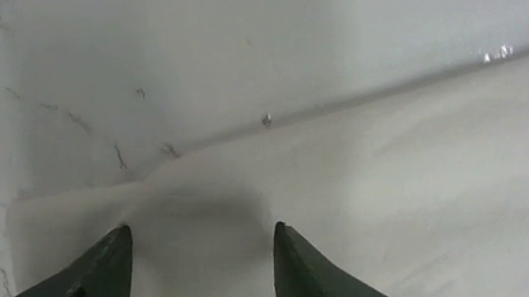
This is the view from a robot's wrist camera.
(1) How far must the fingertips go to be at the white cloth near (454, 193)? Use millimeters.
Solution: 88 mm
